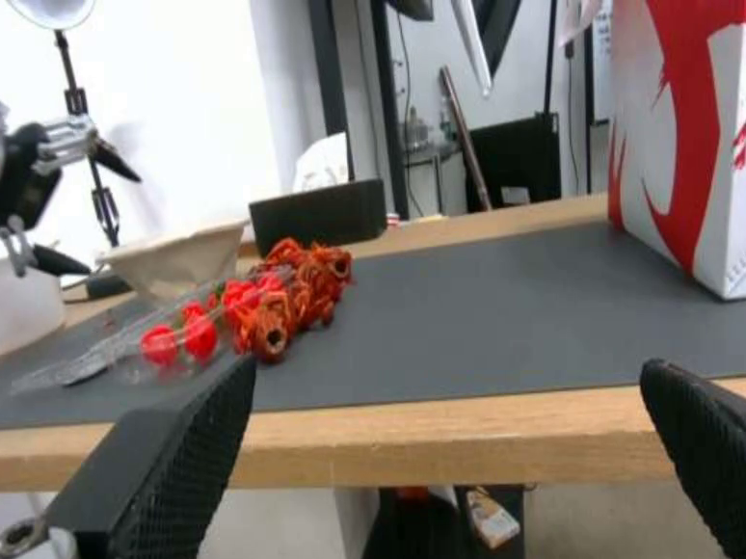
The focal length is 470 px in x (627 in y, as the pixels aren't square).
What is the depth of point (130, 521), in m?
0.07
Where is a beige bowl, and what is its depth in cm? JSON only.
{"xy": [165, 266], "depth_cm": 60.6}
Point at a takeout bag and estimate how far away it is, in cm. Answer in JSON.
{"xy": [737, 176], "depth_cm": 29.1}
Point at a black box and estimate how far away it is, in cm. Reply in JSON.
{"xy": [335, 215], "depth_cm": 81.9}
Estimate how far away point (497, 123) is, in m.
2.73
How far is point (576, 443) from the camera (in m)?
0.22
